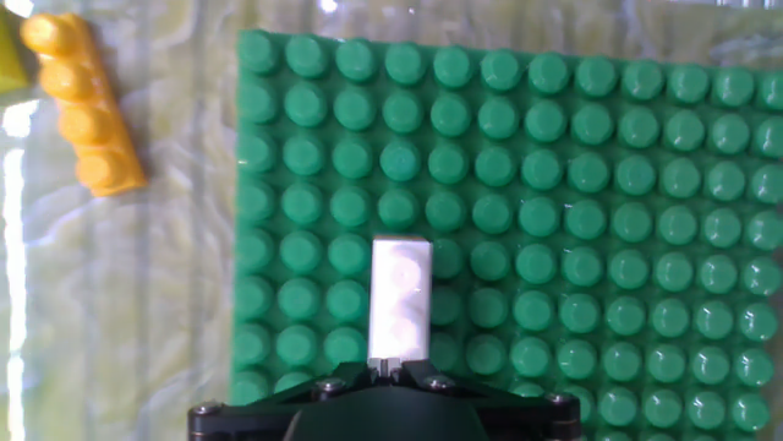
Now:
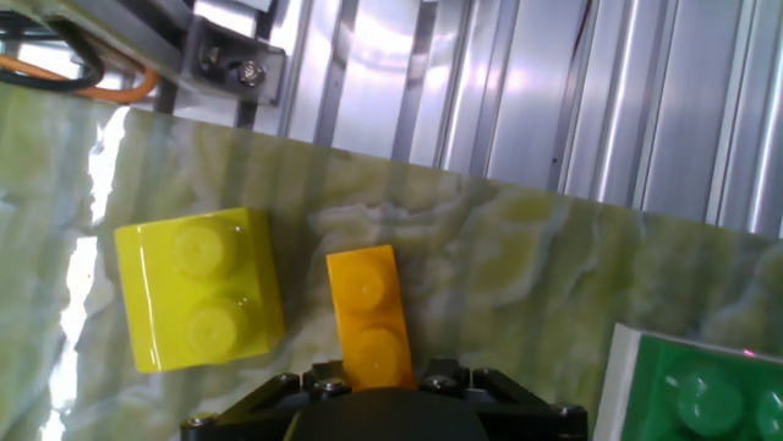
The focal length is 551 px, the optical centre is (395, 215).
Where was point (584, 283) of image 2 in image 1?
[230, 23]
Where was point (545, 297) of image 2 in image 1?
[205, 36]
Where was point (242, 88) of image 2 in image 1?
out of view
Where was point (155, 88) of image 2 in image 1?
out of view
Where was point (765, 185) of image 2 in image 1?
out of view
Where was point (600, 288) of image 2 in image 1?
[241, 25]
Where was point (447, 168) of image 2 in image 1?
out of view
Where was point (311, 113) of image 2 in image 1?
out of view
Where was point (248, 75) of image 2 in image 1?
out of view
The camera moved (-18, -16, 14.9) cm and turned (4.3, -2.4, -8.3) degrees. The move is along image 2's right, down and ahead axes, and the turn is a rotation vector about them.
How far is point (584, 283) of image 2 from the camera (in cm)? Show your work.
In image 1: (230, 23)
Lens distortion: small
Without the rotation = (230, 23) rotated by (-4.3, 2.4, 8.3) degrees = (284, 51)
Parallax in x = 284 - 584 = -300 px
Pixels from centre = 284 - 395 = -111 px
Depth = (focal length × move right - pixels from centre × move ahead) / parallax = (551 × (-18) - (-111) × 14.9) / (-300) = (-9918 - (-1653.9)) / (-300) = -8264.1 / (-300) = 27.5 cm
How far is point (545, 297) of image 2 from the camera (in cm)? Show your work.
In image 1: (205, 36)
Lens distortion: small
Without the rotation = (205, 36) rotated by (-4.3, 2.4, 8.3) degrees = (258, 60)
Parallax in x = 258 - 545 = -287 px
Pixels from centre = 258 - 395 = -137 px
Depth = (focal length × move right - pixels from centre × move ahead) / parallax = (551 × (-18) - (-137) × 14.9) / (-287) = (-9918 - (-2041.3)) / (-287) = -7876.7 / (-287) = 27.4 cm
